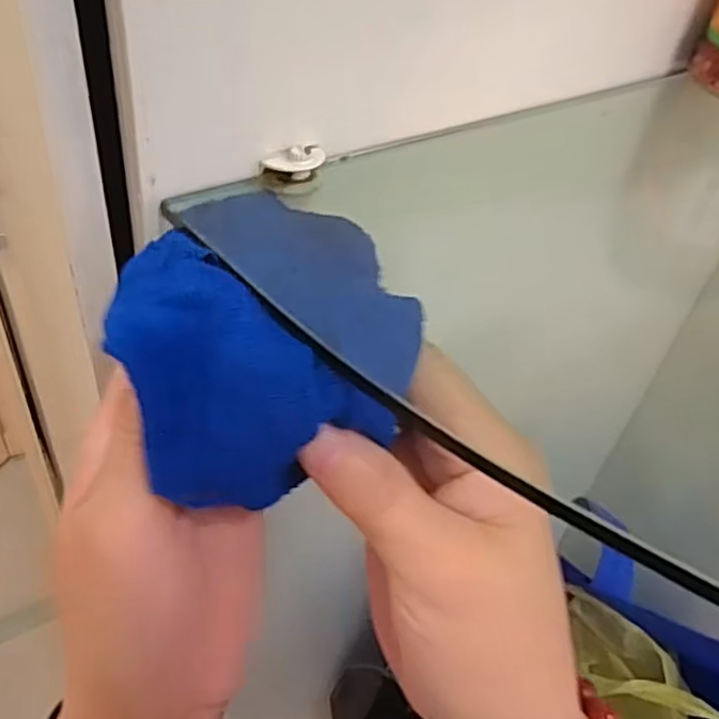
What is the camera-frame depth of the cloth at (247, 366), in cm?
21.2
